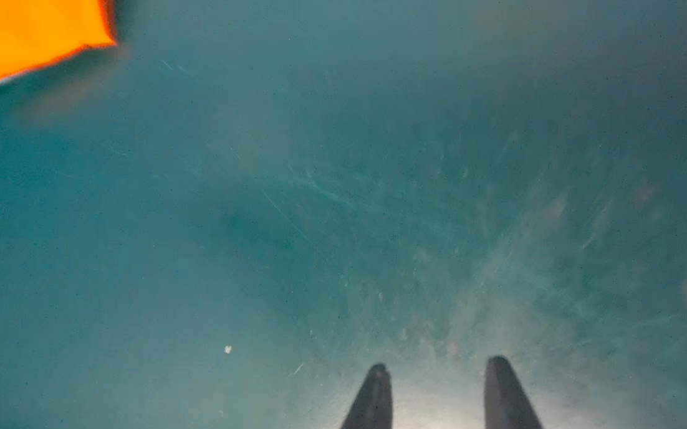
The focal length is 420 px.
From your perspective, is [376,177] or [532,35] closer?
[532,35]

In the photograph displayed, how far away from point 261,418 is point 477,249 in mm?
183

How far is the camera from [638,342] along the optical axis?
0.199 meters

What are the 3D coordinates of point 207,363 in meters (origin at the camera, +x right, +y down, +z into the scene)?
(-0.093, 0.098, 0.347)

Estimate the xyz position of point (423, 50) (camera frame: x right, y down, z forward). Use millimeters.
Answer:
(56, -107, 274)

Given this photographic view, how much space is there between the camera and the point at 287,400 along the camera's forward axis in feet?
1.012

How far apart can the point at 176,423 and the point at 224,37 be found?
28.4 centimetres

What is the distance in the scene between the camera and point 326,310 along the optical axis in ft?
0.978

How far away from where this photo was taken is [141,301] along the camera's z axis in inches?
15.30

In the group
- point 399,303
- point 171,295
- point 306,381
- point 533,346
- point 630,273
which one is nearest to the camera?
point 630,273

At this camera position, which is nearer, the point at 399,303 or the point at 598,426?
the point at 598,426

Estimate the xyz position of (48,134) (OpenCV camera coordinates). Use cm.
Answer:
(-29.0, -8.1, 48.8)

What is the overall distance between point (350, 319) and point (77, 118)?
1.160ft

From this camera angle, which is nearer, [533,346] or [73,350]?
[533,346]

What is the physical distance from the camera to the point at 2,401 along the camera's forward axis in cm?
46.5

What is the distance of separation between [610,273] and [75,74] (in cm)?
52.1

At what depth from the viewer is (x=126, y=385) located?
388 mm

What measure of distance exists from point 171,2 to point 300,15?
6.18 inches

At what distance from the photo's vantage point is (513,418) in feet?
0.247

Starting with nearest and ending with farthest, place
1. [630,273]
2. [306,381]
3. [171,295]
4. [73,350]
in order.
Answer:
[630,273]
[306,381]
[171,295]
[73,350]

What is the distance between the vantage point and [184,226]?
37.3 centimetres

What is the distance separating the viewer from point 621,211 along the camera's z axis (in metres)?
0.205

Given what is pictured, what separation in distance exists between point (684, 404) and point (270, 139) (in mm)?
300
